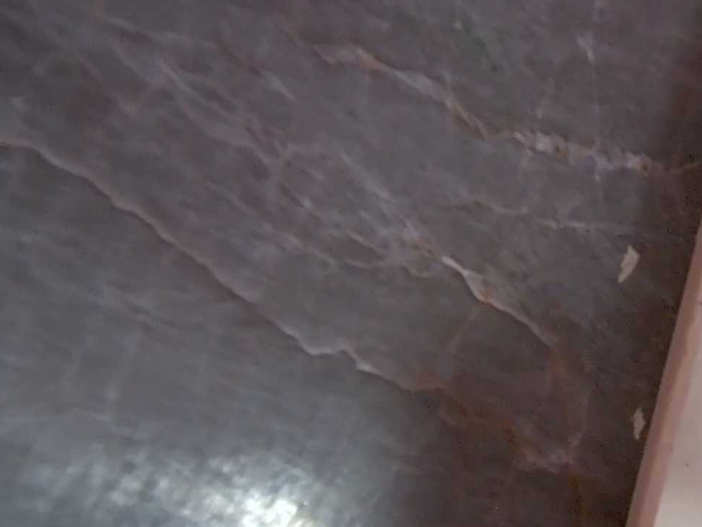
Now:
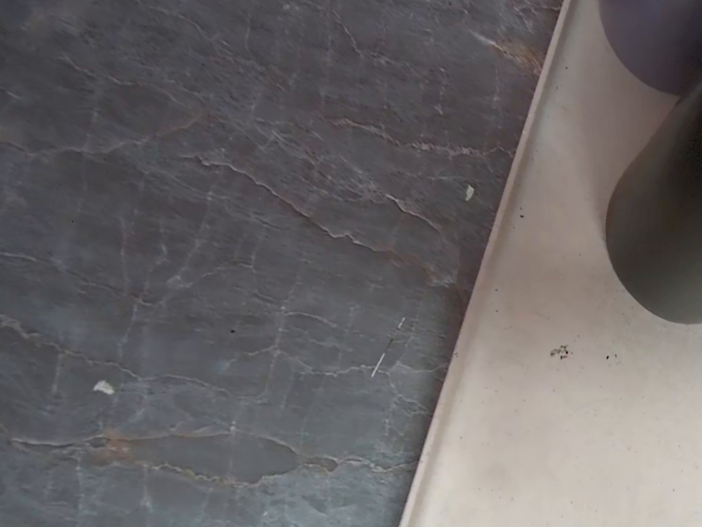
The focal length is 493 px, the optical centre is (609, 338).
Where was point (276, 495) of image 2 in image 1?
out of view
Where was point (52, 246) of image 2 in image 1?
out of view
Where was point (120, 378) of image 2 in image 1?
out of view
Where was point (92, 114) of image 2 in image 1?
out of view
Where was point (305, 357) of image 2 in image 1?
out of view
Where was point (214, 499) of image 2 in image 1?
out of view
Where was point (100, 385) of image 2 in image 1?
out of view
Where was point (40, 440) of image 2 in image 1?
out of view
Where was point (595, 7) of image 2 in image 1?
out of view
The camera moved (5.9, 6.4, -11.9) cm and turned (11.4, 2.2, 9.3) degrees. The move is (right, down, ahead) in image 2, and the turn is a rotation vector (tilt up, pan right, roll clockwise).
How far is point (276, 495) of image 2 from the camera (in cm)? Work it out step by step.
Same point in image 1: out of view, so can't triangulate
Depth by eye ≈ 18.4 cm
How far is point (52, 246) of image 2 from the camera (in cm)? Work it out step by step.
Same point in image 1: out of view, so can't triangulate
Depth by eye ≈ 17.0 cm
